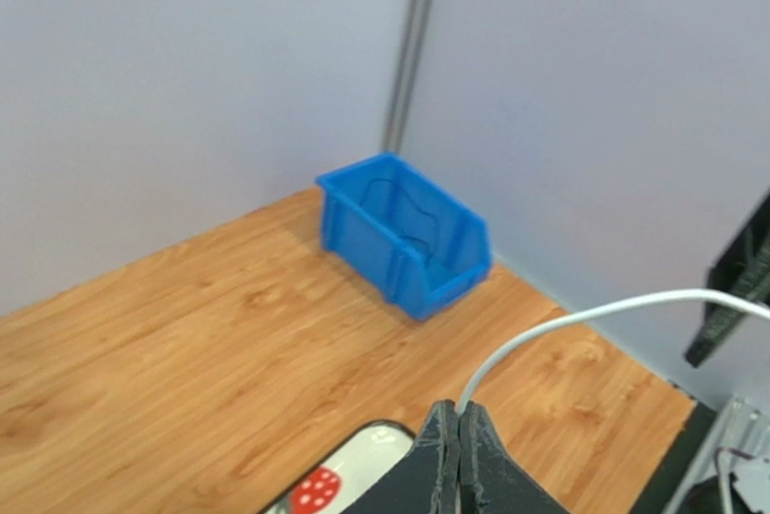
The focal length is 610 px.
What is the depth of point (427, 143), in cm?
107.4
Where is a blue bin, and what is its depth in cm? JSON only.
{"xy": [394, 204], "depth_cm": 98.2}
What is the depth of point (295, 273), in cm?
88.1
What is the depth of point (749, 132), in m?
0.759
